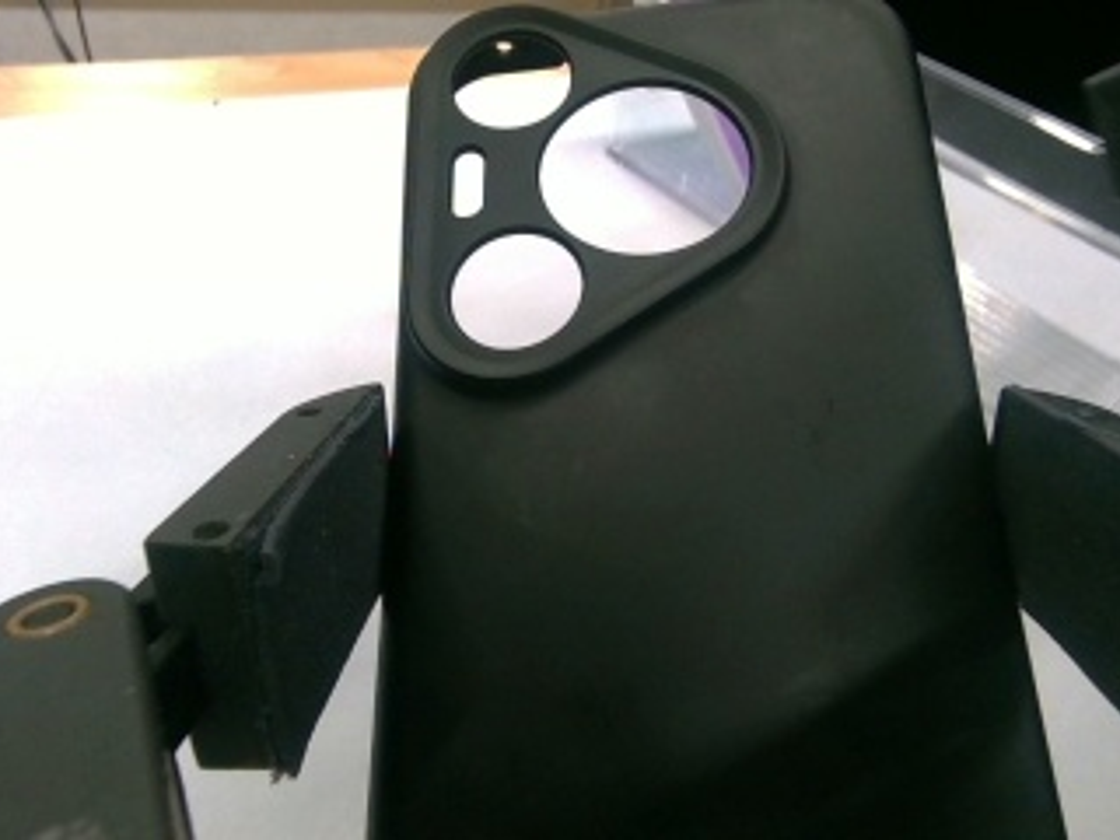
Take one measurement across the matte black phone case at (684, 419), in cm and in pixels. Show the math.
Actual size ≈ 6.9 cm
Opposite edges: (397, 419), (978, 419)
Apparent size = 978 - 397 = 581 px
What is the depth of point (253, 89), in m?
0.394
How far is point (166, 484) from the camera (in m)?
0.185
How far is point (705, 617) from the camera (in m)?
0.082
